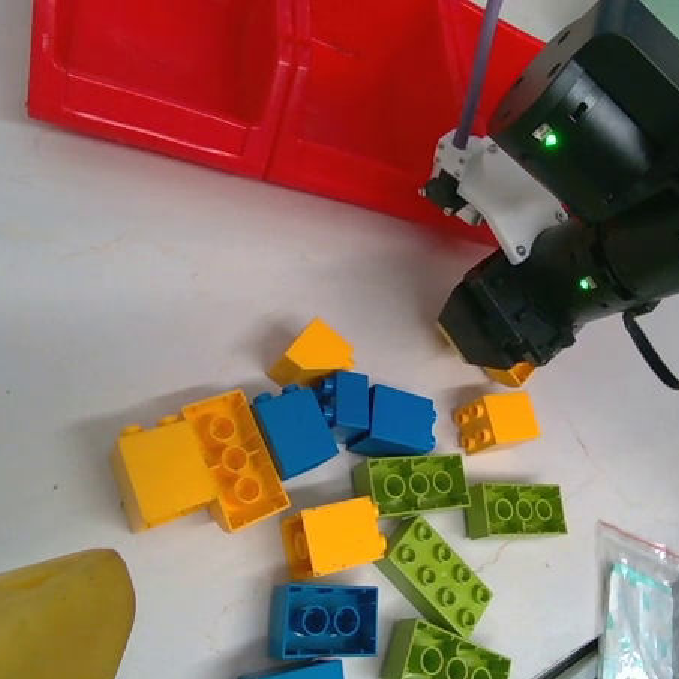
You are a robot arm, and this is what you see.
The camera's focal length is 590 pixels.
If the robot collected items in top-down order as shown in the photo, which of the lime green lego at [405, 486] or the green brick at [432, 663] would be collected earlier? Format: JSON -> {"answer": "the lime green lego"}
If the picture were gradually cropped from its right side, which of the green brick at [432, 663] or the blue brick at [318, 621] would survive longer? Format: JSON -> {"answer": "the blue brick"}
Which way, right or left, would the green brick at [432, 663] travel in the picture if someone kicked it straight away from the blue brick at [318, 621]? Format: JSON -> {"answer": "right"}
